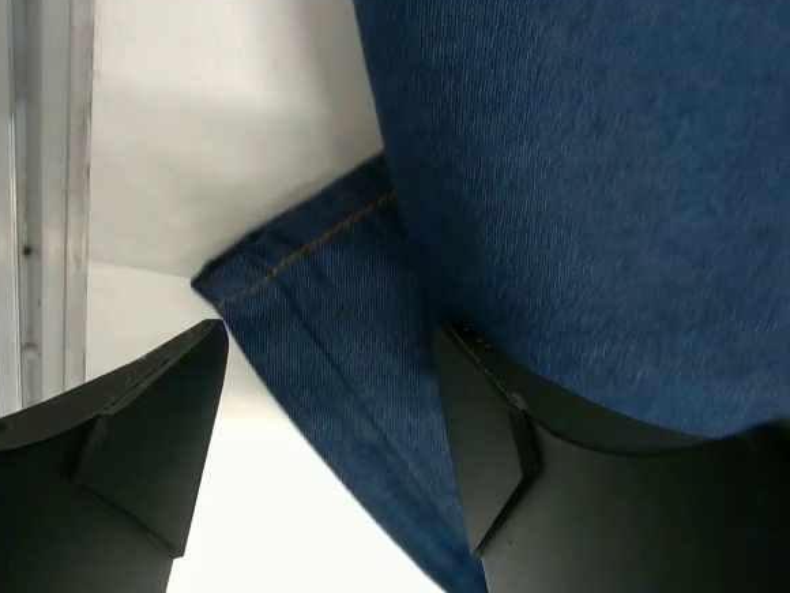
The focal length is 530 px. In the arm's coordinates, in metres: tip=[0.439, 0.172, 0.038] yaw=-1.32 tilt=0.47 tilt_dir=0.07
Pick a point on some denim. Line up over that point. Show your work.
Denim: pixel (582, 94)
Spot straight below the gripper: (324, 306)
Error right in the picture ≈ 0.055 m
Error up in the picture ≈ 0.064 m
Picture right, in the arm's axes = (cos(yaw), sin(yaw)) = (cos(-1.32), sin(-1.32)) = (0.248, -0.969)
Picture up, in the arm's axes = (-sin(yaw), cos(yaw)) = (0.969, 0.248)
Move = error right × picture right + error up × picture up = 0.055 × (0.248, -0.969) + 0.064 × (0.969, 0.248) = (0.076, -0.037) m
New position = tip + move = (0.439, 0.172) + (0.076, -0.037) = (0.515, 0.135) m
Distance to move = √(0.076² + (-0.037)²) = 0.085 m
Lined up to begin with (within 0.02 m)? 0.085 ≥ 0.02, so no
